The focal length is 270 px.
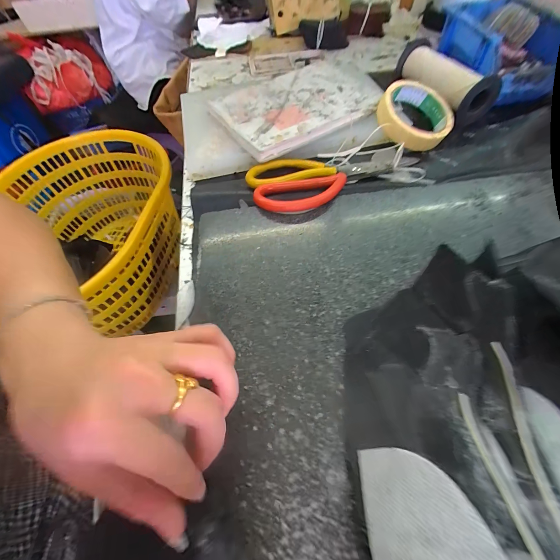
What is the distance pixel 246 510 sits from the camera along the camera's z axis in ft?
0.52

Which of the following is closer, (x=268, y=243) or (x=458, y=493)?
(x=458, y=493)

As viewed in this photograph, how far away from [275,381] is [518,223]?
0.27 m

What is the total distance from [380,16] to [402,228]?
0.60 meters

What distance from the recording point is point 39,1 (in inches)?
52.17

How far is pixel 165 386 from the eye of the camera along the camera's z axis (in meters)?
0.14

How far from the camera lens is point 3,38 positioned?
1.35 metres

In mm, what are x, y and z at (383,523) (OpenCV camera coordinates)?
(49, 116, 131)

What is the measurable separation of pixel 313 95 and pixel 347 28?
0.32m

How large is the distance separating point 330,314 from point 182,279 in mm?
149

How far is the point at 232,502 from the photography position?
16.0cm

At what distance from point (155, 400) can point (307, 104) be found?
39.1 cm

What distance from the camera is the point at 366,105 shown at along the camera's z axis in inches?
14.66

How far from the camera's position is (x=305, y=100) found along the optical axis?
376mm

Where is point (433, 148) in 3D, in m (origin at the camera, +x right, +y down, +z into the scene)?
(0.204, -0.174, 0.363)

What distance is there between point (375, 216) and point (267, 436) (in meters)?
0.22

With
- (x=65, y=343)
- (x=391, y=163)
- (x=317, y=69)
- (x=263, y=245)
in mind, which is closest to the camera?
(x=65, y=343)

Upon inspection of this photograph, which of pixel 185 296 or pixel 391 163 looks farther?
pixel 391 163

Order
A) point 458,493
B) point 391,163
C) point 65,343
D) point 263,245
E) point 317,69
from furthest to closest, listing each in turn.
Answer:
point 317,69, point 391,163, point 263,245, point 65,343, point 458,493

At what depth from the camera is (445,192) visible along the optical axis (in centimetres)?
29.2

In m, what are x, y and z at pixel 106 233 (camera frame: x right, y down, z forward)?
(-0.661, -0.177, 1.046)

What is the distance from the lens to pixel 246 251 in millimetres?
260
